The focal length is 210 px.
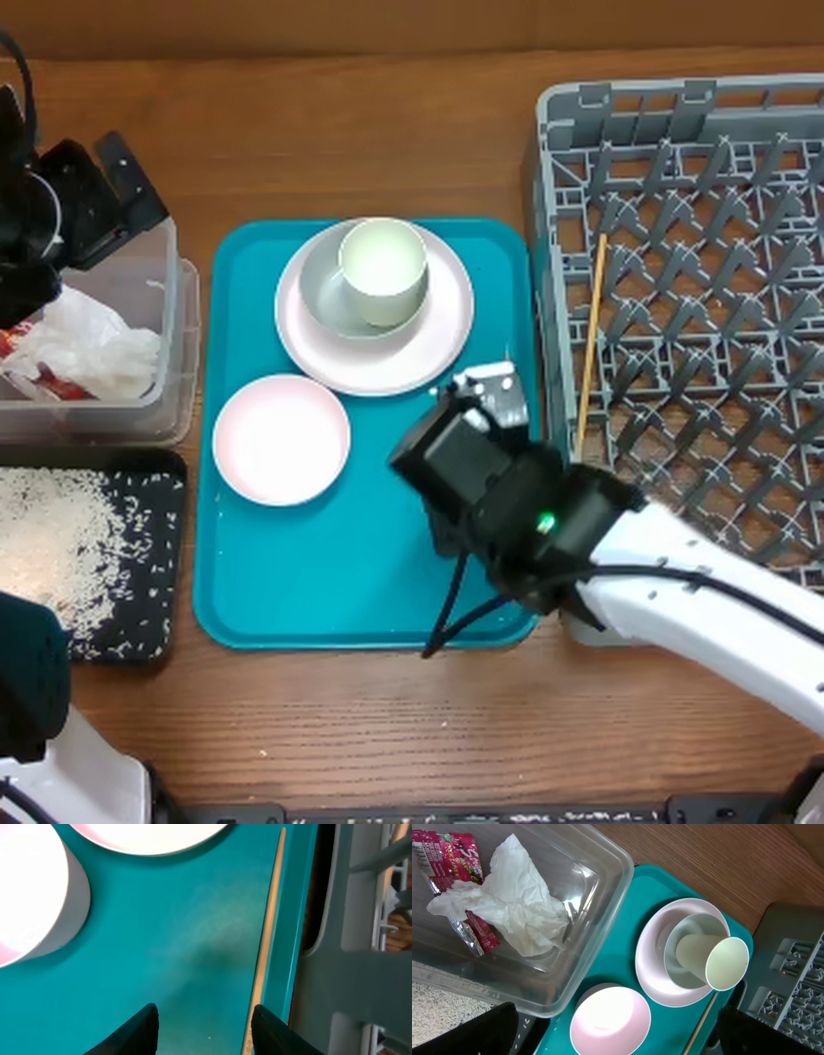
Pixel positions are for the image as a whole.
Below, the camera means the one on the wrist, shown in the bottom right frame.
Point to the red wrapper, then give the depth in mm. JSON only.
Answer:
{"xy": [447, 856], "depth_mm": 216}

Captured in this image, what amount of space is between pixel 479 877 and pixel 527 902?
5.8 centimetres

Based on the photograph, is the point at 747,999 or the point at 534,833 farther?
the point at 747,999

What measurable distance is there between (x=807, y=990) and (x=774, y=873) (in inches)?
9.09

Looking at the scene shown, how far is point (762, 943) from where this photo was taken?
0.40 m

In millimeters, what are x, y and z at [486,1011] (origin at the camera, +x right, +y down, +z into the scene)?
(-182, 97, 283)

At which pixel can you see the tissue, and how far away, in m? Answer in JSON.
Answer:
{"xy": [516, 901], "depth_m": 0.242}

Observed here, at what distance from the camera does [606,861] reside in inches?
9.23

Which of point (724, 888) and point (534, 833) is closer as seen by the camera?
point (534, 833)

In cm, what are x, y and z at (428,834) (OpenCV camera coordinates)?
(-19.1, -10.5, 20.8)

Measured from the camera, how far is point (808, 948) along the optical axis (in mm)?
335

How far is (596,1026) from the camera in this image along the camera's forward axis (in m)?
0.33

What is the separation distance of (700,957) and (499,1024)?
266 millimetres

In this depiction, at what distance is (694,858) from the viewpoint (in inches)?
13.71

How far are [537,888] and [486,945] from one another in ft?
0.29

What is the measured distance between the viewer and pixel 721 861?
0.37 meters

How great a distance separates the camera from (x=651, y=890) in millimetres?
331

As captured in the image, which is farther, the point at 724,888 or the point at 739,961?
the point at 724,888

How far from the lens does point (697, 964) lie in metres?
0.30
